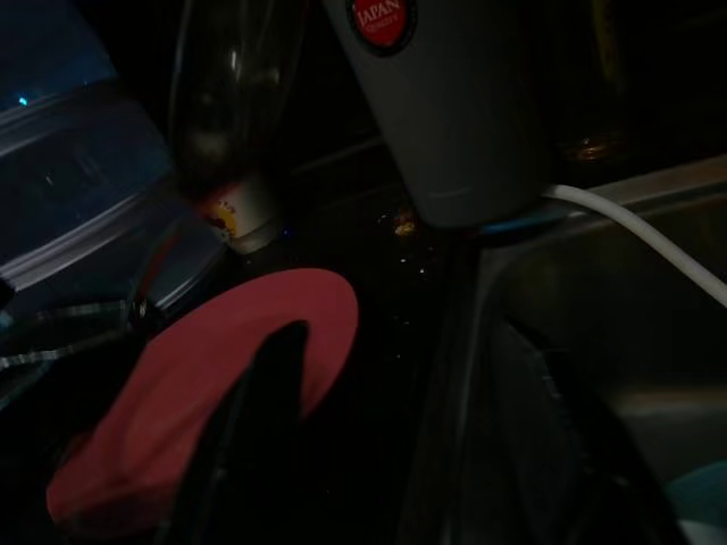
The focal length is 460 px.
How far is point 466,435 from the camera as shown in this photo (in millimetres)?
226

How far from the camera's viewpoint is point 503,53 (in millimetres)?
282

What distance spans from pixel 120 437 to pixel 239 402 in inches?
10.24

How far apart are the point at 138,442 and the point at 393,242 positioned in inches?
8.88

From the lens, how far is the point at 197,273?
1.552ft

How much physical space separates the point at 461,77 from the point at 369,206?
0.20 m

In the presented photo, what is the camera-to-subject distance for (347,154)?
1.569 ft

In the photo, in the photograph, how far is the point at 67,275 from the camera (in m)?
0.43

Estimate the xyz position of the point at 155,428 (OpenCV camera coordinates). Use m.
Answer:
(-0.129, 0.103, 0.280)

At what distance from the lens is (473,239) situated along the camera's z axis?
0.35 metres

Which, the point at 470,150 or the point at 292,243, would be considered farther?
the point at 292,243

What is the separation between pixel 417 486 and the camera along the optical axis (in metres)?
0.18

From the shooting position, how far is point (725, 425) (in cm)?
33.0

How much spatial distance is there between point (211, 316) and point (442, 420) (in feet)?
0.75

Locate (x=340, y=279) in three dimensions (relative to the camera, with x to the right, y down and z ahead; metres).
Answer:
(-0.017, 0.012, 0.314)

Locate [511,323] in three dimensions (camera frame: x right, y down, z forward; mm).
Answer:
(31, 13, 98)

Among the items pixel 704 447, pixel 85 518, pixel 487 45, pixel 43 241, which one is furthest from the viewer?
pixel 43 241

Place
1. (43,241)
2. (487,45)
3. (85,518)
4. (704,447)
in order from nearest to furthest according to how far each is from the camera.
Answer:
(85,518) < (487,45) < (704,447) < (43,241)

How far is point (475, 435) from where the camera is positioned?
0.23 metres

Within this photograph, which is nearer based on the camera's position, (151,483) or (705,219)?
(151,483)

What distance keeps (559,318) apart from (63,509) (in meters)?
0.33

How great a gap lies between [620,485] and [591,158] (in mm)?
328

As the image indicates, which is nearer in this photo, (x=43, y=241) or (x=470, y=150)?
(x=470, y=150)
